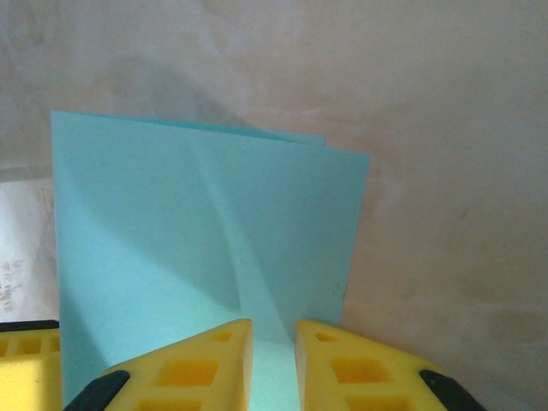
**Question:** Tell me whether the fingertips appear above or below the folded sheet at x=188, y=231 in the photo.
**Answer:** Below.

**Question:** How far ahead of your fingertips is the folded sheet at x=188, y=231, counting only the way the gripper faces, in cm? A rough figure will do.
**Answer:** Approx. 2 centimeters.

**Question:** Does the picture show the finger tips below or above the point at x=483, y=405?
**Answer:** Above.

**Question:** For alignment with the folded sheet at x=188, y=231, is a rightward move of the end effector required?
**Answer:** No.

